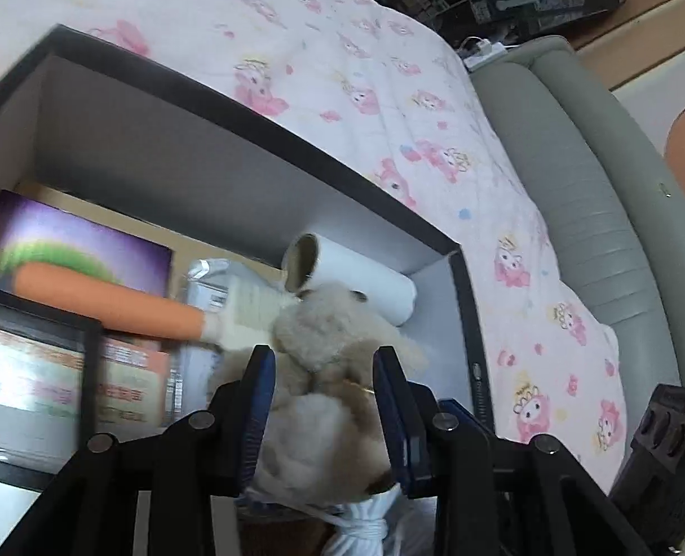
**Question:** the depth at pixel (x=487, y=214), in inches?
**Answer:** 18.0 in

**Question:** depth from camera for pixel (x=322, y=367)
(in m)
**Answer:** 0.142 m

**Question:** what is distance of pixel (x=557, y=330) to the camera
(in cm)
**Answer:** 46.6 cm

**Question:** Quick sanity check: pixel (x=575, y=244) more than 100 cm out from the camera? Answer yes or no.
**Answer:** No

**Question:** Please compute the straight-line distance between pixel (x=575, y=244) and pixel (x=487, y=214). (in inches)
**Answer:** 16.7 in

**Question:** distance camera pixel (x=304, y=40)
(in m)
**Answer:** 0.423 m

